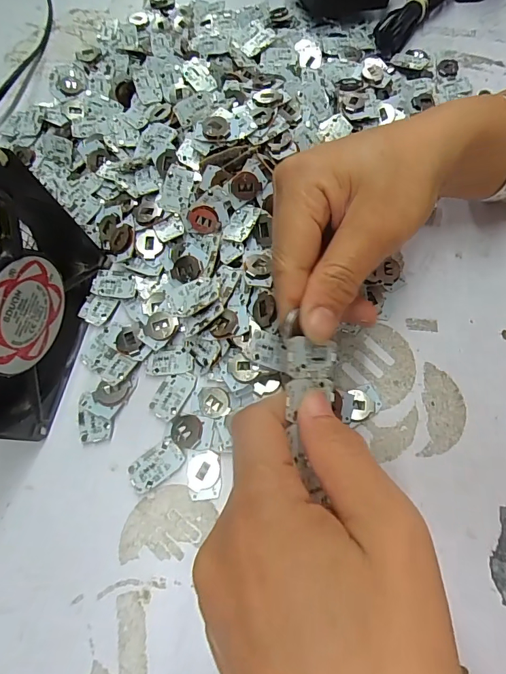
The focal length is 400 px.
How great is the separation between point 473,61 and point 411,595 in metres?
0.395

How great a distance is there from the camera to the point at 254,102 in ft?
0.866

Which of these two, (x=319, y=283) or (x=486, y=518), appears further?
(x=486, y=518)

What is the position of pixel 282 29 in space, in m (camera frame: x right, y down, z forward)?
(0.026, -0.272, 0.318)

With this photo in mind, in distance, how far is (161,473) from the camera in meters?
0.242

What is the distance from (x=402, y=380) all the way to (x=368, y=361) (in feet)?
0.076

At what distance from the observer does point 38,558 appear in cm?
24.3

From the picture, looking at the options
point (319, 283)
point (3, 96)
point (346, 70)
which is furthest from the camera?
point (3, 96)

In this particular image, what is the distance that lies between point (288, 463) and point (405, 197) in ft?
0.398

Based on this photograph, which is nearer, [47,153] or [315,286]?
[315,286]

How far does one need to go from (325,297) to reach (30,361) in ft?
0.529

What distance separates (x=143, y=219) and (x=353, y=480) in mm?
203

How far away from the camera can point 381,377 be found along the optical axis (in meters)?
0.249

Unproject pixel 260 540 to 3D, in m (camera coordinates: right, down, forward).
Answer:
(0.003, 0.058, 0.128)

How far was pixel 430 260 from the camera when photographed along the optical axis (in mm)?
266

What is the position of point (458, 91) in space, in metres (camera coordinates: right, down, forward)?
(0.171, -0.205, 0.297)

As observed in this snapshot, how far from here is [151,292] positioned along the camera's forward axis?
0.870ft

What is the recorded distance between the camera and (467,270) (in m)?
0.263

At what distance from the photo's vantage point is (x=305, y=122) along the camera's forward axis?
0.859 ft

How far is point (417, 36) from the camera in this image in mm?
321

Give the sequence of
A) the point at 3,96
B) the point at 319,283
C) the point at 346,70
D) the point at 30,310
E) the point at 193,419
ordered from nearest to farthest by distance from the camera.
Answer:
the point at 319,283
the point at 30,310
the point at 193,419
the point at 346,70
the point at 3,96

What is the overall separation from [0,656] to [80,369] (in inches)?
5.46

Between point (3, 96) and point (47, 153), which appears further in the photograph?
point (3, 96)
